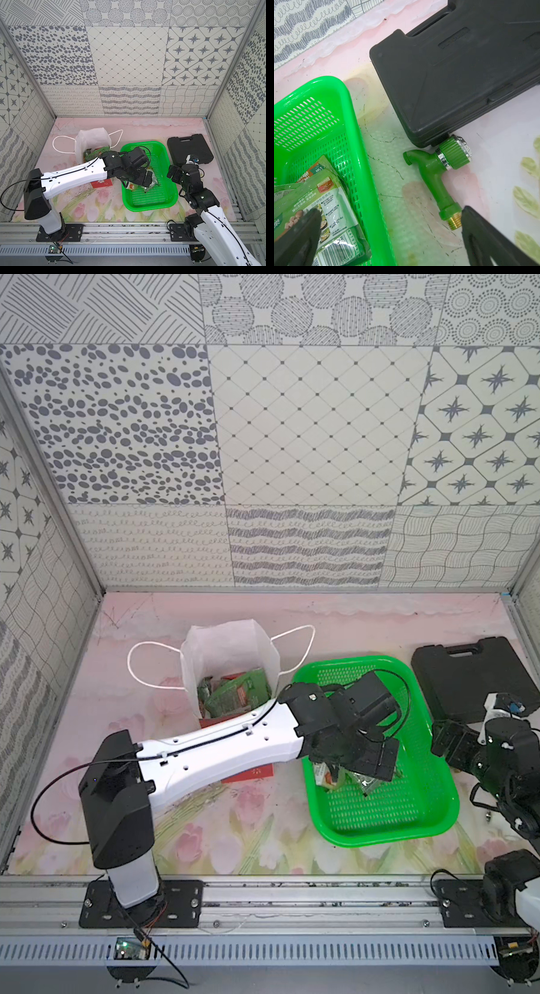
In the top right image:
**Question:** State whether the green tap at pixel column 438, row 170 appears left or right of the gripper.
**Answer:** right

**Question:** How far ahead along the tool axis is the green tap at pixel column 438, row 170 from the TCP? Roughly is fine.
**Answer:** 9 centimeters

